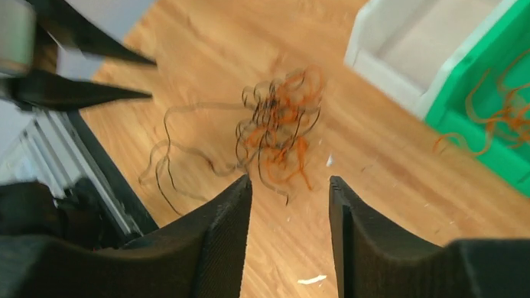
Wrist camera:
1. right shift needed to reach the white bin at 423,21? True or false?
true
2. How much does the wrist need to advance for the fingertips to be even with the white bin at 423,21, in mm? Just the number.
301
